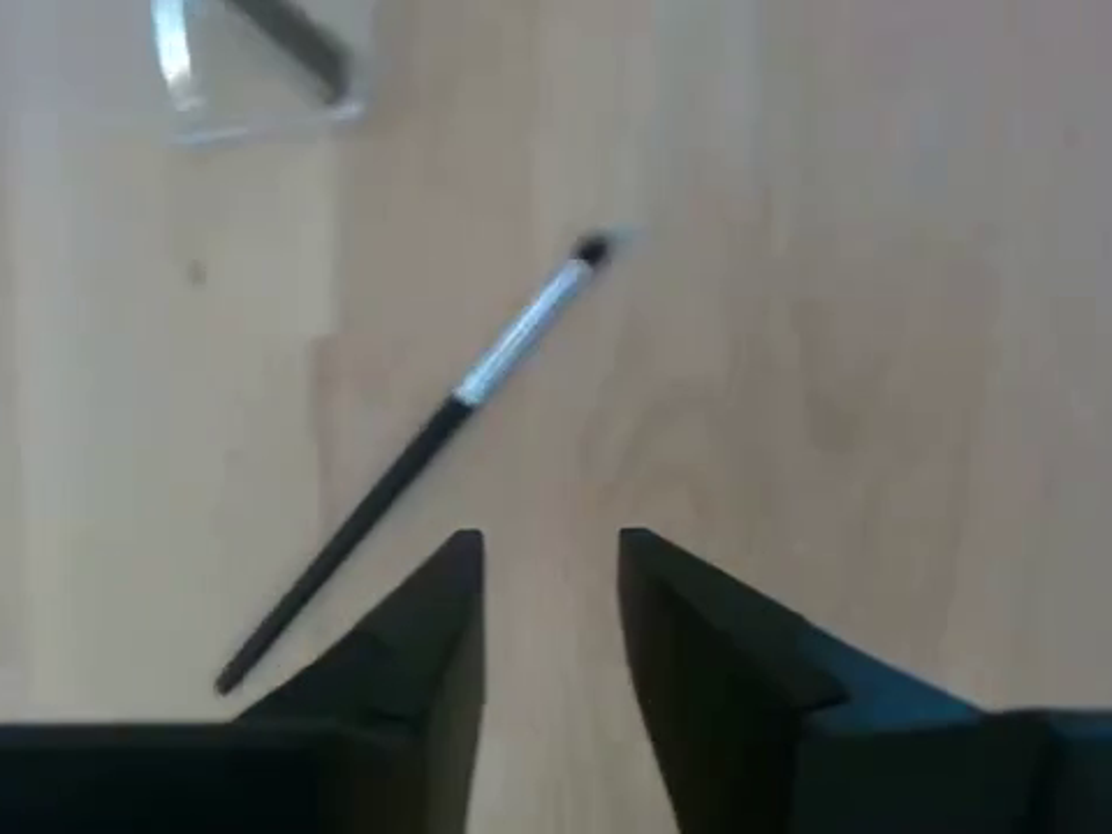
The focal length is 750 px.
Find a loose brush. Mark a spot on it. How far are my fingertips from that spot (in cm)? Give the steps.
Where the fingertips would meet: pixel (540, 559), depth ~ 11.0 cm
Loose brush: pixel (422, 452), depth ~ 18.8 cm
Forward = object depth - fingertip depth = 18.8 - 11.0 = 7.8 cm
Right of the fingertips ~ -2.2 cm
Down from the fingertips ~ -1.3 cm
Distance = sqrt(forward**2 + right**2 + down**2) = sqrt(7.8**2 + (-2.2)**2 + (-1.3)**2) = 8.2 cm
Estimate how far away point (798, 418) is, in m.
0.166
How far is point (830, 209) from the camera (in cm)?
16.0
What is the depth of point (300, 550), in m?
0.199
